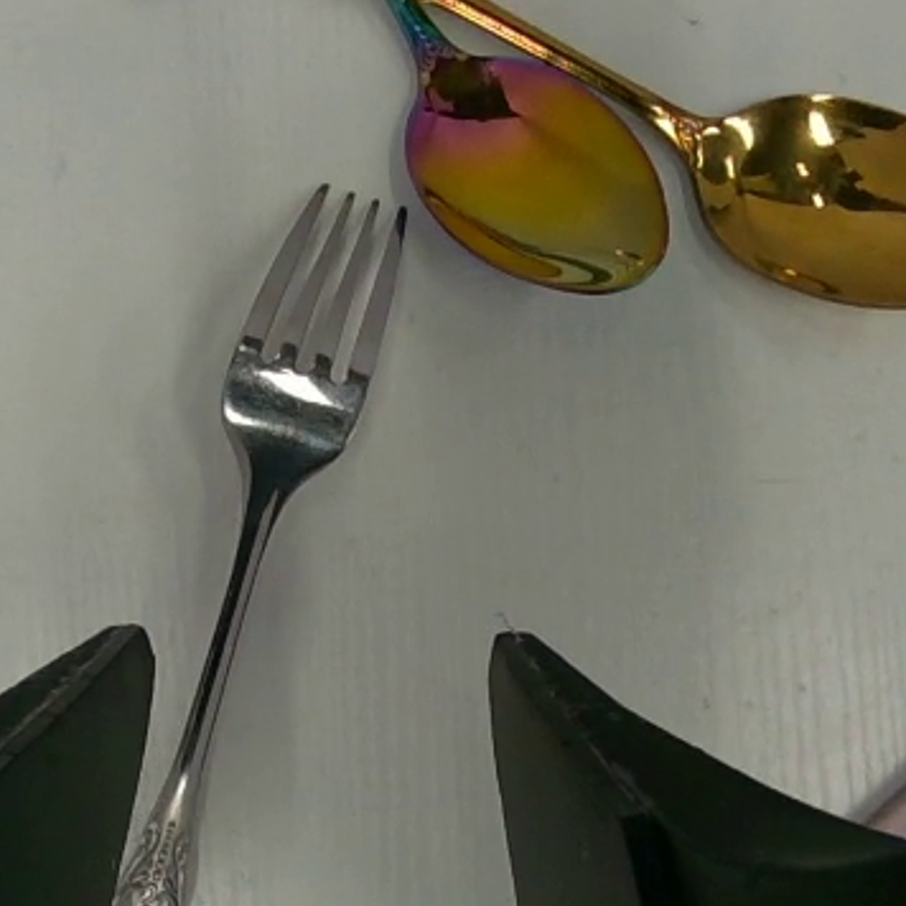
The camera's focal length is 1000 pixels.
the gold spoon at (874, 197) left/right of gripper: Right.
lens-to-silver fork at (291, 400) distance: 19.6cm.
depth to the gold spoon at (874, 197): 19.3cm.
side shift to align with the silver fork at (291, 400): 0.7cm to the left.
